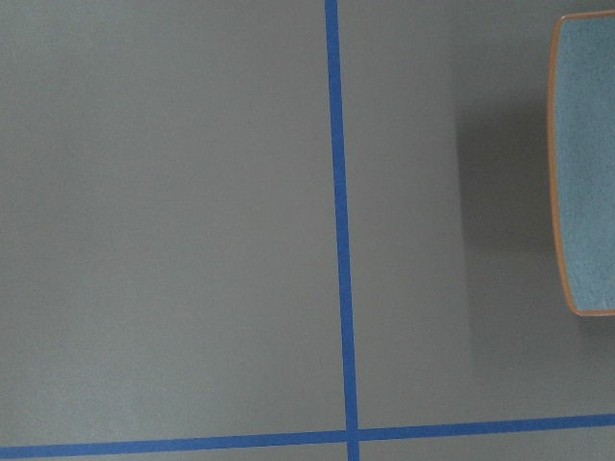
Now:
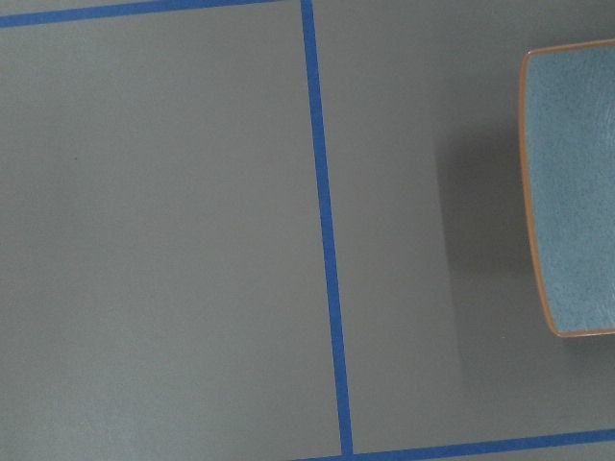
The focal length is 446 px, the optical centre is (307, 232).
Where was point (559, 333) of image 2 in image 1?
[578, 311]
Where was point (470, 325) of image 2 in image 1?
[482, 303]
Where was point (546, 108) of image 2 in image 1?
[575, 78]
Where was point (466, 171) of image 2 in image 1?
[486, 144]
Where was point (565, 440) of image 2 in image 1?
[573, 423]
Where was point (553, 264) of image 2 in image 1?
[574, 241]
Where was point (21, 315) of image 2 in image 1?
[21, 278]
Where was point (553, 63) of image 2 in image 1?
[585, 31]
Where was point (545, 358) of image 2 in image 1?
[557, 340]
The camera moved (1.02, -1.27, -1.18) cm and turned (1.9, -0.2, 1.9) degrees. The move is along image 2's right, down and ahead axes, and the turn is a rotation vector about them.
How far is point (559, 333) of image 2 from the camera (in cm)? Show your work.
In image 1: (578, 311)
Lens distortion: small
With the camera's turn undone = (578, 311) rotated by (-1.9, 0.2, -1.9) degrees = (585, 317)
Shift in x = 585 - 559 = 26 px
Pixels from centre = 585 - 307 = 278 px
Depth = (focal length * move right - pixels from centre * move ahead) / shift = (446 * 1.02 - 278 * (-1.18)) / 26 = (454.92 - (-328.04)) / 26 = 782.96 / 26 = 30.1 cm
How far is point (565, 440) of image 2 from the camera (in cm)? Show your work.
In image 1: (573, 423)
Lens distortion: small
With the camera's turn undone = (573, 423) rotated by (-1.9, 0.2, -1.9) degrees = (586, 432)
Shift in x = 586 - 565 = 21 px
Pixels from centre = 586 - 307 = 279 px
Depth = (focal length * move right - pixels from centre * move ahead) / shift = (446 * 1.02 - 279 * (-1.18)) / 21 = (454.92 - (-329.22)) / 21 = 784.14 / 21 = 37.3 cm
